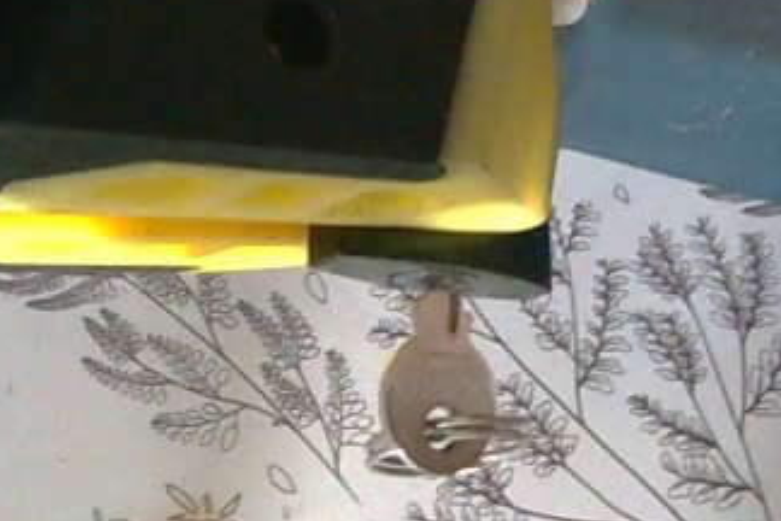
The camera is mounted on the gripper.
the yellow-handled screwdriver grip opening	Not in frame
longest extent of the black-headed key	No black-headed key in this image
